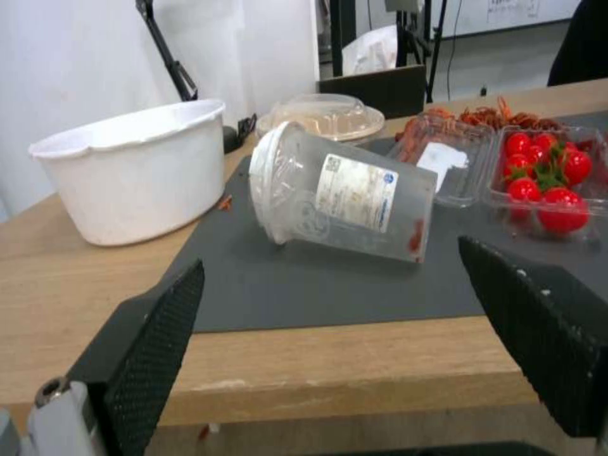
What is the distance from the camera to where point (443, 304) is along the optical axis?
0.724ft

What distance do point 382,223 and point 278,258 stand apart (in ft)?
0.347

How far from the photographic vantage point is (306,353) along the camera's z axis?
0.669 ft

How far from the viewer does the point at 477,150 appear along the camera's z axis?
39.0cm

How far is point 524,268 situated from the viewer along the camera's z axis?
8.9 cm

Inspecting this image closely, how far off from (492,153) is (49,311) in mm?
467

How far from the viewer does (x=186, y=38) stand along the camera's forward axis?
2.422 feet

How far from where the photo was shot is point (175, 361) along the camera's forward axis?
95mm

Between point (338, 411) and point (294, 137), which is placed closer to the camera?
point (338, 411)

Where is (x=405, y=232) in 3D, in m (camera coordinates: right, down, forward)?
(0.077, 0.001, 0.234)

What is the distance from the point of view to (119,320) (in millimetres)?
83

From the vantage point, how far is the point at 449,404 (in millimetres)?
181

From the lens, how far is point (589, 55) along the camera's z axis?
1515 millimetres

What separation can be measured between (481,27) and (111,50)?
2.591 m

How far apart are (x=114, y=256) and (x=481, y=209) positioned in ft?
1.291

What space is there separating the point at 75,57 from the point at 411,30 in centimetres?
183.1

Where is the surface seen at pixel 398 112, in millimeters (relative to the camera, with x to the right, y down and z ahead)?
(211, -195, 682)

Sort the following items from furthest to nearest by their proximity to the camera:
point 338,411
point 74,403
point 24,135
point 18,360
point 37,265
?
1. point 24,135
2. point 37,265
3. point 18,360
4. point 338,411
5. point 74,403

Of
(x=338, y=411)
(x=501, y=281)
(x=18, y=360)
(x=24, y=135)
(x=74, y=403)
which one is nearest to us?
(x=74, y=403)

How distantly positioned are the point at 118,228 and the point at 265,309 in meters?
0.211

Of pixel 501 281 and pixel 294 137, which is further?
pixel 294 137

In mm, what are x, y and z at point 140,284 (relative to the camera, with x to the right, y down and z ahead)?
(-156, 38, 298)

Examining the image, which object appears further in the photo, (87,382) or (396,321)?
(396,321)
